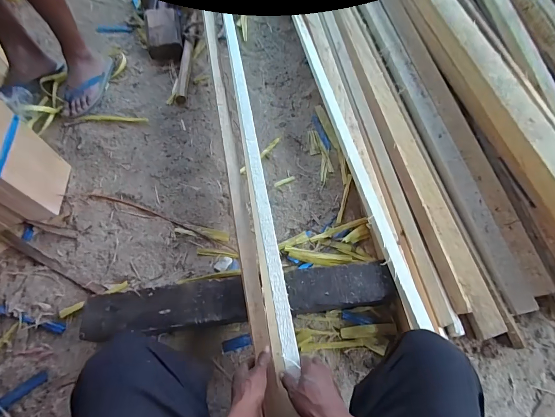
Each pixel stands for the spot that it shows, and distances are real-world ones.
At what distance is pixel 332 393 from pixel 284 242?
0.394 metres

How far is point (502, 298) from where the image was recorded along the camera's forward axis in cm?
74.6

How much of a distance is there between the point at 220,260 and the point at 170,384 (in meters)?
0.342

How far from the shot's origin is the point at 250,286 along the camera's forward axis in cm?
64.6

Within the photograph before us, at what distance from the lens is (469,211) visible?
830mm

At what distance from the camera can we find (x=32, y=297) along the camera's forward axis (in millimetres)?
748

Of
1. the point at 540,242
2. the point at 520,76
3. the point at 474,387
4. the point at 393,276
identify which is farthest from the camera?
the point at 520,76

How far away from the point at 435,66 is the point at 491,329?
81.0cm

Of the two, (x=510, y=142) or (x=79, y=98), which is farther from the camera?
(x=79, y=98)

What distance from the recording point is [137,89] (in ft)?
3.479

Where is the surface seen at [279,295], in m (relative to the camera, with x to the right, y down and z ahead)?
(0.004, 0.170, 0.607)

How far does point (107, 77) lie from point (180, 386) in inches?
40.31

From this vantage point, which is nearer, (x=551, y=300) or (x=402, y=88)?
(x=551, y=300)

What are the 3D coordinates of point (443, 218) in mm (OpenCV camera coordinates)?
(433, 26, 808)

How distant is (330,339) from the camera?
0.724 metres

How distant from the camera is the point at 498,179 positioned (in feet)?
2.894

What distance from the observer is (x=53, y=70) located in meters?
1.060

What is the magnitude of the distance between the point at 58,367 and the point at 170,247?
34.4 cm

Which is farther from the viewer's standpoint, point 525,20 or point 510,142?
point 525,20

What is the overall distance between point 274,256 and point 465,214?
54.5cm

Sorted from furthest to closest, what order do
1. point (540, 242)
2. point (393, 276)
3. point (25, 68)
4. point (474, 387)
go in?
point (25, 68), point (540, 242), point (393, 276), point (474, 387)

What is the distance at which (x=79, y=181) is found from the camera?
906 millimetres

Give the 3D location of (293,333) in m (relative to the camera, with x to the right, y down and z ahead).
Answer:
(0.029, 0.233, 0.578)
